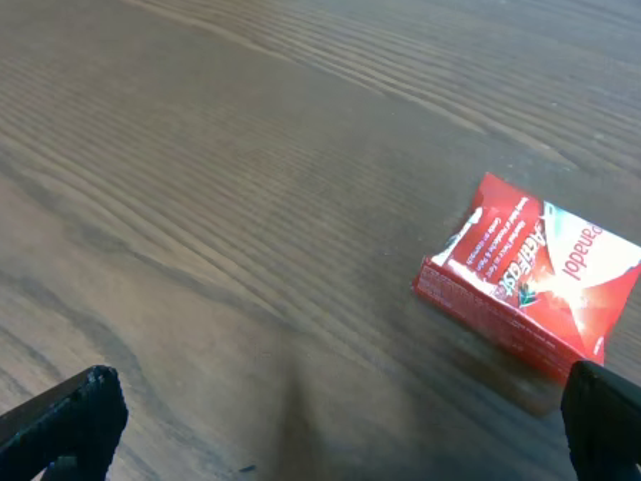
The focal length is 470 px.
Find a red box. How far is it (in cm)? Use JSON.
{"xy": [534, 272], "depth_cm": 20.3}
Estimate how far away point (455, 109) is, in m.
0.323
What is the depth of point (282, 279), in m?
0.241
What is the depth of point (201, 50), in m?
0.366
